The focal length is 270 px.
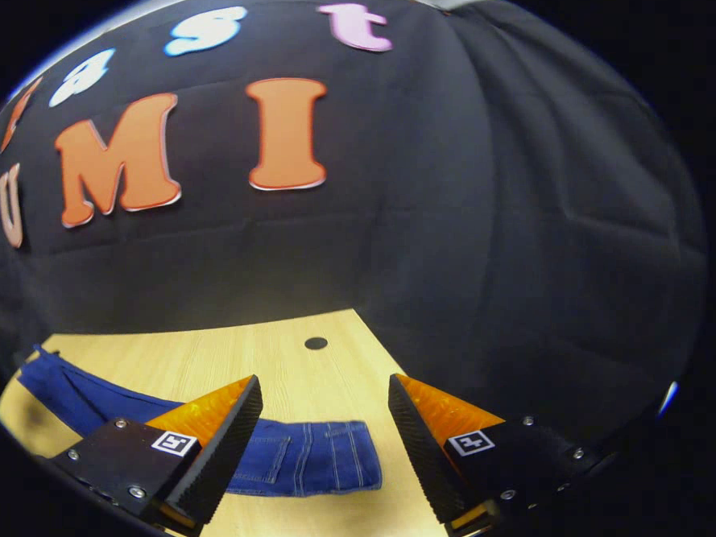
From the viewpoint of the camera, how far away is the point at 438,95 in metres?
0.483

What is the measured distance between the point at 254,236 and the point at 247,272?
9.7cm

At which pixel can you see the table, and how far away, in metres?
(255, 353), 0.486 metres

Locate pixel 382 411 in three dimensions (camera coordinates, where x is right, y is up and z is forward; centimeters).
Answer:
(4.7, -24.9, 34.1)

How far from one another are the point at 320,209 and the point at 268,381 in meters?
0.411

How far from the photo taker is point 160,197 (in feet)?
1.234

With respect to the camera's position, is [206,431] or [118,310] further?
[118,310]

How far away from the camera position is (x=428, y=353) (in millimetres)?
661

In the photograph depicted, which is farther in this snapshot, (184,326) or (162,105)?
(184,326)

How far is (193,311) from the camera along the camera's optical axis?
51.9cm

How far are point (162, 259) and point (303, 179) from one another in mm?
363

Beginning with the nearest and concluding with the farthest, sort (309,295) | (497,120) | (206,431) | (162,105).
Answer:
1. (206,431)
2. (162,105)
3. (497,120)
4. (309,295)

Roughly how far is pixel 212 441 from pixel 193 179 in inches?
19.72

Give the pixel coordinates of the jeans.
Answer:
[304, 458]

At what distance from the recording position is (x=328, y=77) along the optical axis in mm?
412

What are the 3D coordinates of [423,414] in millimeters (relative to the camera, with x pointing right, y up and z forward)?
(32, -74, 97)

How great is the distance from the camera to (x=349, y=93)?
0.449 metres

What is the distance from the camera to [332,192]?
54.1cm

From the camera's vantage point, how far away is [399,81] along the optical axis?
48.1cm
